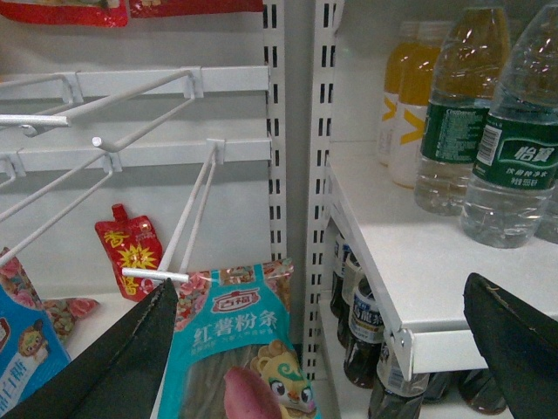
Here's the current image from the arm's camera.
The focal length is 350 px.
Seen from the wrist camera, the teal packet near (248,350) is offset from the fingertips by 6.0 cm to the left.
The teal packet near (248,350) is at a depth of 45.7 cm.
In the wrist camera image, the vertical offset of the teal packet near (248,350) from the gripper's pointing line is 31.0 cm down.
